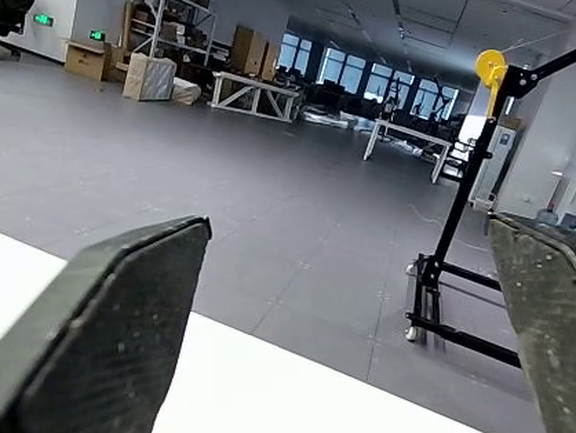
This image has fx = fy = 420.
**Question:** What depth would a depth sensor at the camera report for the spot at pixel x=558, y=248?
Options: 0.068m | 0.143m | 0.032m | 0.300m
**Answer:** 0.068m

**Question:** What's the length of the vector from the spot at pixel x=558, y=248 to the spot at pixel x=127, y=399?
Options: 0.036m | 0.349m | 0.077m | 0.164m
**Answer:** 0.077m

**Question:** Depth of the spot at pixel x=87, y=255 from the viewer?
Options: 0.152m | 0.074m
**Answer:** 0.074m

